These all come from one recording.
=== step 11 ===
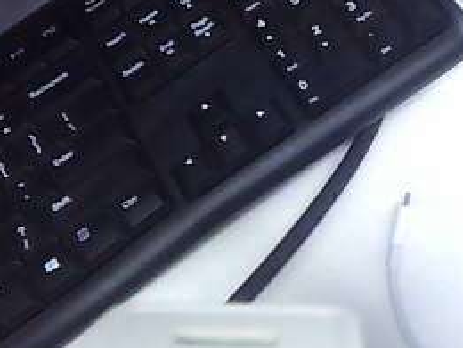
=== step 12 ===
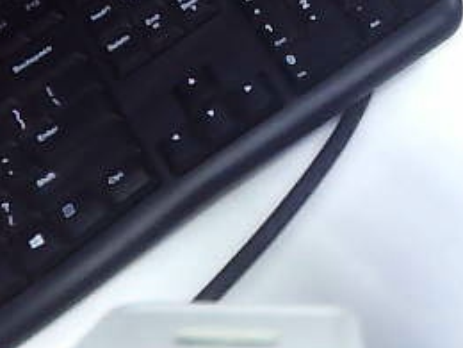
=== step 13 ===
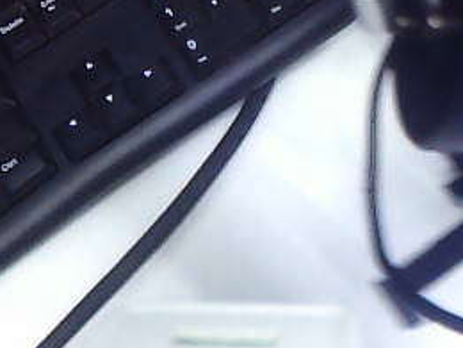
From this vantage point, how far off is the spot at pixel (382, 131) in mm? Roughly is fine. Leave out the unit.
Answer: 361
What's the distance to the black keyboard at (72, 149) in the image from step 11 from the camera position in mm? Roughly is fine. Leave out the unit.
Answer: 382
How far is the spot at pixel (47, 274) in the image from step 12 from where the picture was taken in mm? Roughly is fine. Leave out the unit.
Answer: 360
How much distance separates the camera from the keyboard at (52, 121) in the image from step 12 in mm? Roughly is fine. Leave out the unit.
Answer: 378
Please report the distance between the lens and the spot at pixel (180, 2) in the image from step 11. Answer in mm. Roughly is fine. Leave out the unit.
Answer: 387
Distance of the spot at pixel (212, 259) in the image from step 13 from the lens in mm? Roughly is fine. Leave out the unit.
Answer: 357
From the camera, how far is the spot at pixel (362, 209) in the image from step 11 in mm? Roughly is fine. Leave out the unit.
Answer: 366
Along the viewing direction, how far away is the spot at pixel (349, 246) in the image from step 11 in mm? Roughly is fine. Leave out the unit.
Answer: 362
